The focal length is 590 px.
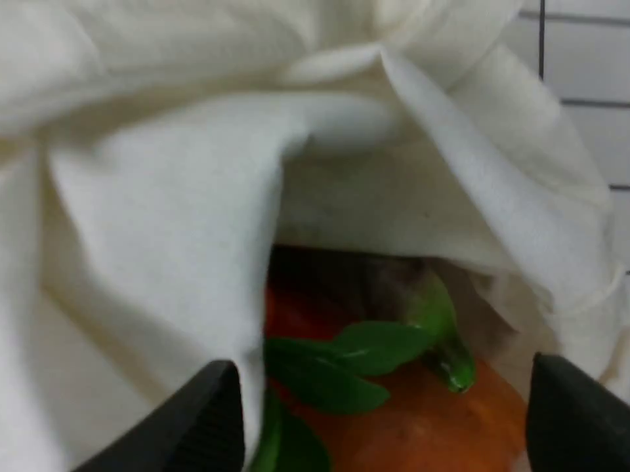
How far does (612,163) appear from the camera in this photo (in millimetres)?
295

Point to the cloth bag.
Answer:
(150, 196)

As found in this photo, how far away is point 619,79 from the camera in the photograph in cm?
29.9

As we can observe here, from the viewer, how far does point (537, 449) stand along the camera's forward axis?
4.31 inches

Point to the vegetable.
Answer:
[394,282]

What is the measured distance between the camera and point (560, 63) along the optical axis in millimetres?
297

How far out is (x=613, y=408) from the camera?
89mm

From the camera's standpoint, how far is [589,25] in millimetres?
301

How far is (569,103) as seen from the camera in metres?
0.295

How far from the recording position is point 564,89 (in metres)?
0.295
